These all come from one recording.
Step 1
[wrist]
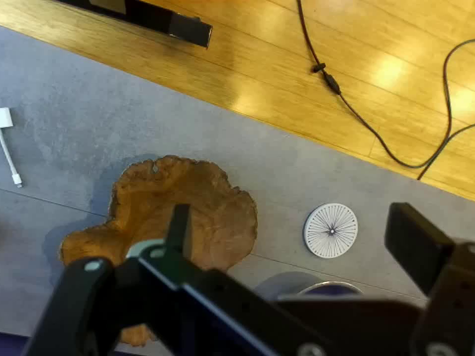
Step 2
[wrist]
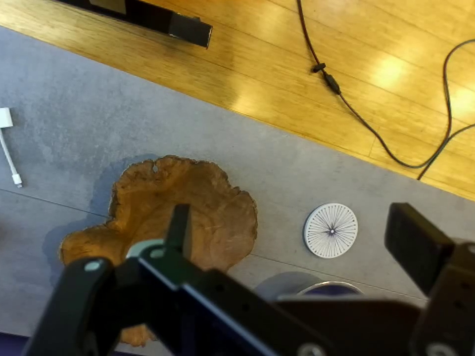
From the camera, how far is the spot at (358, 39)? 139.7 centimeters
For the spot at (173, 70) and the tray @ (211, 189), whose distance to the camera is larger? the spot at (173, 70)
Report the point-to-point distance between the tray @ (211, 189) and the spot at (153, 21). 77.8 centimeters
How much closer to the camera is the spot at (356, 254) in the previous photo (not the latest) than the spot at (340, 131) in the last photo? 79.2 centimeters
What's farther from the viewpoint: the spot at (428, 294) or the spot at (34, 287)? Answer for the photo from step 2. the spot at (34, 287)
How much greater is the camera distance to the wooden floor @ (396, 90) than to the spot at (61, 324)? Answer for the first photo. 139.3 centimeters
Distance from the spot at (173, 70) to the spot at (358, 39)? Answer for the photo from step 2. 70.5 centimeters
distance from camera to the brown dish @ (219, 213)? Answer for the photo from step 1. 57.8 centimeters
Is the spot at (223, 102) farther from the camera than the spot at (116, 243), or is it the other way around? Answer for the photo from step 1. the spot at (223, 102)
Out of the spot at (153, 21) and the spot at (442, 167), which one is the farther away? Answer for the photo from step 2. the spot at (442, 167)
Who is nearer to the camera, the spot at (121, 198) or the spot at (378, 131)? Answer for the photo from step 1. the spot at (121, 198)
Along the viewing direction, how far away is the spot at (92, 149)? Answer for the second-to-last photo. 53.8 centimeters
